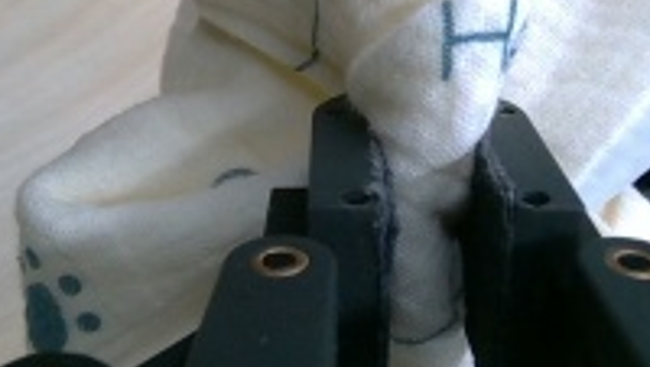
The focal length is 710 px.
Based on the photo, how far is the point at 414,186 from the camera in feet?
0.308

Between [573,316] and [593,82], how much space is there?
50mm

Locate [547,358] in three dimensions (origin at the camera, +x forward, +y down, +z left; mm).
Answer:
(82, 20, -26)

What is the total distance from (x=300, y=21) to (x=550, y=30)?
0.127 feet

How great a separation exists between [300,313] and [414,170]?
0.033 metres

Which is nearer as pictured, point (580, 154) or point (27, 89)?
point (580, 154)

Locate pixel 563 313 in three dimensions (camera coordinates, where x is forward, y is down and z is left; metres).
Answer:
(0.078, 0.014, -0.026)

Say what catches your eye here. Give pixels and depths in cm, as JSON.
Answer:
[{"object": "cloth", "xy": [427, 121], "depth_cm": 9.0}]

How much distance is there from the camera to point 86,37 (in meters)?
0.318

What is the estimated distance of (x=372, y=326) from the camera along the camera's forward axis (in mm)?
83

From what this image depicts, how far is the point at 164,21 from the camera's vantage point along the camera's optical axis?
1.143 feet

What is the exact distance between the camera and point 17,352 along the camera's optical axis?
24.1 cm

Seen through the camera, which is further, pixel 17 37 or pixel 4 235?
pixel 17 37

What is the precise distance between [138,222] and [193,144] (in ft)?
0.056

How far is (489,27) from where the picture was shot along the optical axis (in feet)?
0.287

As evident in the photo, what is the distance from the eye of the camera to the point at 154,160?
114mm

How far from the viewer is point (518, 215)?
7.6 cm

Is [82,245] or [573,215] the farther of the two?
[82,245]
